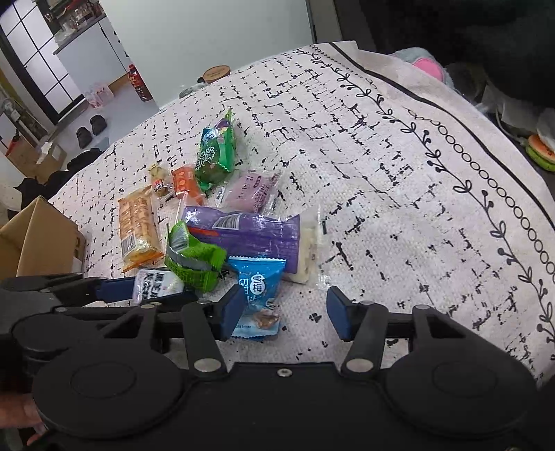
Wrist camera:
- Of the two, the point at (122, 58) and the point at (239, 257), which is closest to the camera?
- The point at (239, 257).
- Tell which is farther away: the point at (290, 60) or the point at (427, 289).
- The point at (290, 60).
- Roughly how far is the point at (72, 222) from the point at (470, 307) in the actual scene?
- Roughly 42.6 cm.
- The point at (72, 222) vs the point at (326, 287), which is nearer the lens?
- The point at (326, 287).
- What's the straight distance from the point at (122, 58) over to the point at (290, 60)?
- Roughly 231.4 cm.
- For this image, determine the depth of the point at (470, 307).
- Roughly 13.7 cm.
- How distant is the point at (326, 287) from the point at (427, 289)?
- Roughly 7.4 cm.
